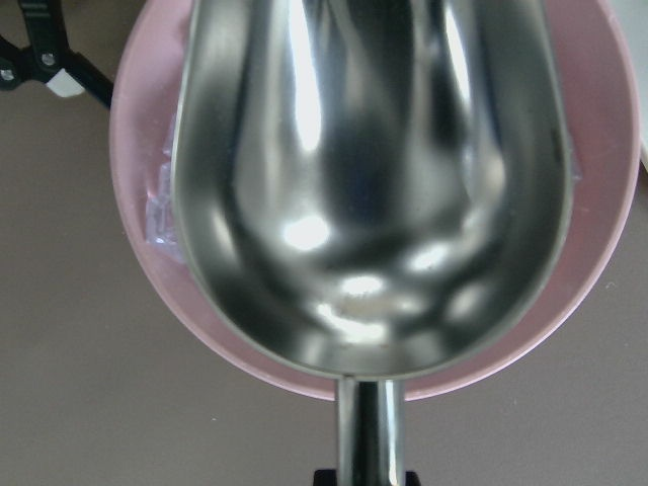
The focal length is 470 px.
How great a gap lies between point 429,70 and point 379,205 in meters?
0.042

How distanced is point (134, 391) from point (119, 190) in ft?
0.521

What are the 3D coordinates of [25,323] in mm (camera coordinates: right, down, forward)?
(-188, 51, 293)

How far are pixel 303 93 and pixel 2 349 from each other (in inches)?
10.93

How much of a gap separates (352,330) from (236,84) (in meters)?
0.074

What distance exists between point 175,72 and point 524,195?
0.149m

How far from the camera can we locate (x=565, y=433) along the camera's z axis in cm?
27.1

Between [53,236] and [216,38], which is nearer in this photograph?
[216,38]

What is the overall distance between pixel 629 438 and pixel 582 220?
16.8 centimetres

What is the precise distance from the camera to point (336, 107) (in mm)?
137

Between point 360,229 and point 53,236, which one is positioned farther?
point 53,236

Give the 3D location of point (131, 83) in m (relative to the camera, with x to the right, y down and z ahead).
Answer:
(-0.076, -0.062, 0.184)

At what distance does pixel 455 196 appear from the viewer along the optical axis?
136 millimetres

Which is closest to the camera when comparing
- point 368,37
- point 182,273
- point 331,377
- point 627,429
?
point 331,377

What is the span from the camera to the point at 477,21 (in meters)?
0.133

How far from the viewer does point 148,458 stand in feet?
0.960

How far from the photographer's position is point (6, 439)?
0.299 m

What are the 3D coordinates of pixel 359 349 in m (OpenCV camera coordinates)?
(0.009, 0.028, 0.120)

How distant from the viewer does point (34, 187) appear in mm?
287

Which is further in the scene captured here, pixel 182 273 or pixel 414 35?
pixel 182 273

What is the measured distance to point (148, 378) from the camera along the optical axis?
0.289m

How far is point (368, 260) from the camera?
13.4 cm

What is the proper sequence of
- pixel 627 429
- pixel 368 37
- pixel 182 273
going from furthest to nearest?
pixel 627 429 → pixel 182 273 → pixel 368 37
